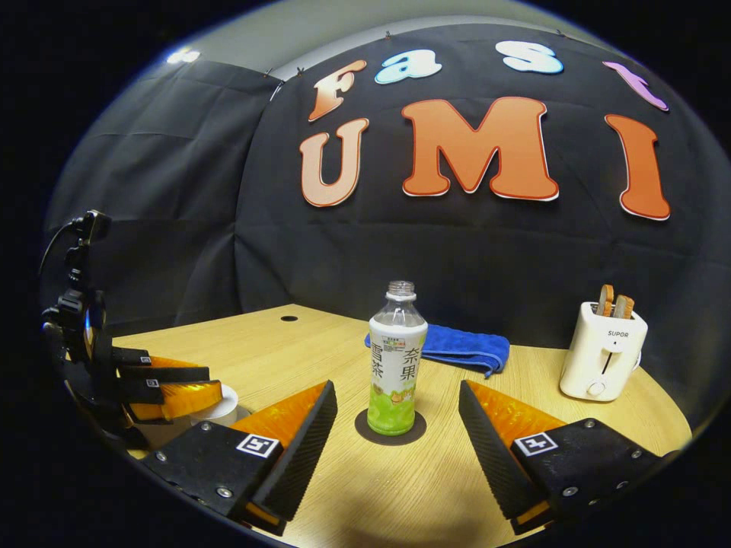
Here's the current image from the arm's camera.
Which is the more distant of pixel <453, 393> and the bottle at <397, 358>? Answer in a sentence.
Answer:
It's pixel <453, 393>.
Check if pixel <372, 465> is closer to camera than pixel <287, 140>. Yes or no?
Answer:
yes
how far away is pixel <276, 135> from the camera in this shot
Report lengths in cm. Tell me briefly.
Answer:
Looks like 80.9 cm.
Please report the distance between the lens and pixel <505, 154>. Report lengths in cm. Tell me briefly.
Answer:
Around 38.1 cm.
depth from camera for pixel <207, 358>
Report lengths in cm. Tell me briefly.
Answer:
Roughly 39.3 cm.
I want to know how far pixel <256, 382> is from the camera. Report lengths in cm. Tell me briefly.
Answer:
Looks like 33.8 cm.
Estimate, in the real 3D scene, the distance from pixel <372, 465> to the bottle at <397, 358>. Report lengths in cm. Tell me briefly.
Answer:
Around 14.5 cm, point to point.
